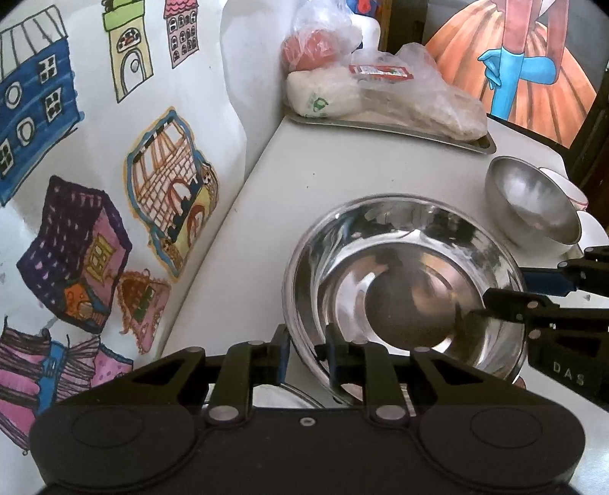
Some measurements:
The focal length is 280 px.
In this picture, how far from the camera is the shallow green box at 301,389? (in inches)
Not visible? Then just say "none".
none
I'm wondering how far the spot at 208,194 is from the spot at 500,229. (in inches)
10.9
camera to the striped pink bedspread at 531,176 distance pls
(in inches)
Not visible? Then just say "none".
none
